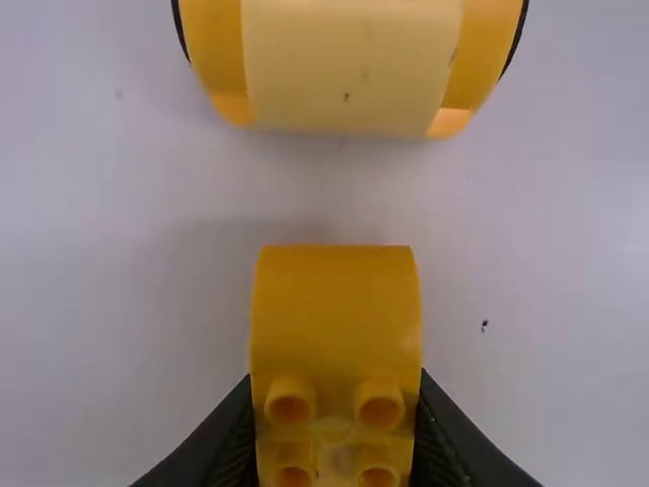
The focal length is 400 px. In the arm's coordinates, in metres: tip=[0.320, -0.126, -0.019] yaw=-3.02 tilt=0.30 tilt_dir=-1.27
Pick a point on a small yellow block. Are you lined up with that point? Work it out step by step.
Small yellow block: pixel (335, 315)
Going straight down, the gripper lands at: (335, 391)
Offset right in the picture ≈ 0.001 m
Offset up in the picture ≈ 0.025 m
Picture right, in the arm's axes = (cos(yaw), sin(yaw)) = (cos(-3.02), sin(-3.02)) = (-0.993, -0.121)
Picture up, in the arm's axes = (-sin(yaw), cos(yaw)) = (0.121, -0.993)
Move = offset right × picture right + offset up × picture up = 0.001 × (-0.993, -0.121) + 0.025 × (0.121, -0.993) = (0.002, -0.025) m
New position = tip + move = (0.320, -0.126) + (0.002, -0.025) = (0.322, -0.151) m
Distance to move = √(0.002² + (-0.025)²) = 0.025 m
Lined up (within 0.02 m)? 0.025 ≥ 0.02, so no
